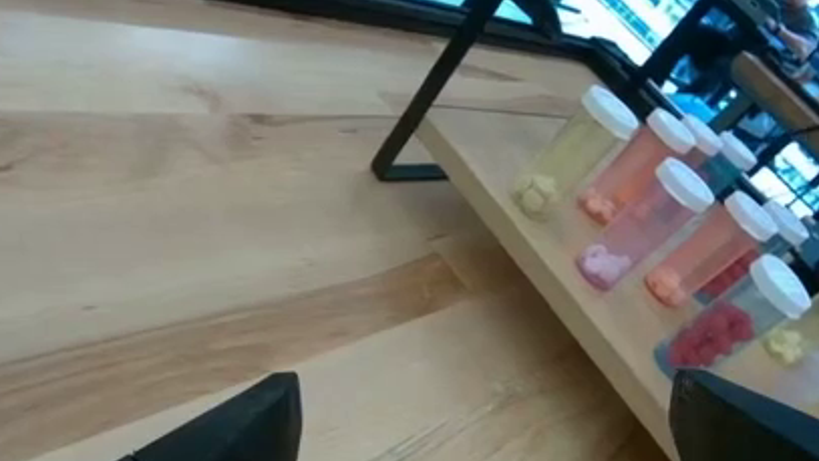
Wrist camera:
1. If the photo is trimmed a little at a time from the top, which of the pink bottle at [677, 198] or the white cap at [775, 280] gets cut off first?
the pink bottle
2. If you pan a magnifier downward starting at the photo's top edge, which of the white cap at [775, 280] or the pink bottle at [677, 198] does it pass over first?
the pink bottle
